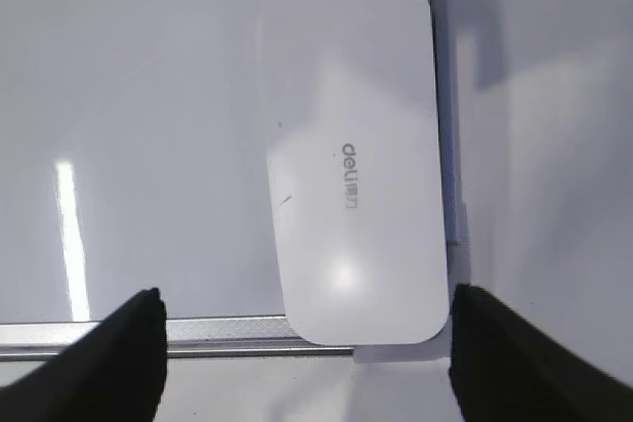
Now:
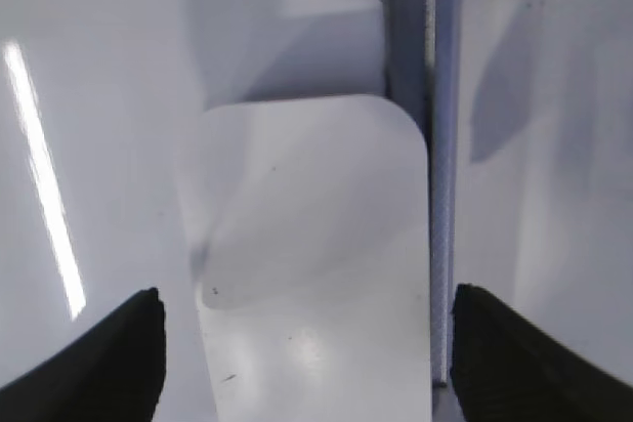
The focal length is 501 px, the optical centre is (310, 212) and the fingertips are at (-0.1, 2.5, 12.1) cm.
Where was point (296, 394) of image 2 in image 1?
[339, 206]
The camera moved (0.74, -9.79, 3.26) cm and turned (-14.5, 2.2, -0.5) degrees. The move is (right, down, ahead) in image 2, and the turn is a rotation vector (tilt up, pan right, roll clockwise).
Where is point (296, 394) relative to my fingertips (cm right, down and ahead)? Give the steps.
In image 1: (339, 206)
Lens distortion: small
With the camera's turn undone = (339, 206) rotated by (14.5, -2.2, 0.5) degrees = (321, 76)
Parallax in y = 76 - 394 = -318 px
Pixels from centre = 76 - 212 = -136 px
Depth = (focal length · move down - pixels from centre · move ahead) / parallax = (501 · (-9.79) - (-136) · 3.26) / (-318) = (-4904.79 - (-443.36)) / (-318) = -4461.43 / (-318) = 14.0 cm
Right of the camera = (x - centre x) · depth / focal length = (296 - 310) · 14.0 / 501 = -0.4 cm
Down from the camera = (y - centre y) · depth / focal length = (394 - 212) · 14.0 / 501 = 5.1 cm
From the fingertips = (right, down, depth) - fingertips = (-0.4, 5.1, 14.0) - (-0.1, 2.5, 12.1) = (-0.3, 2.6, 1.9) cm
Is that point where the fingertips would close? no
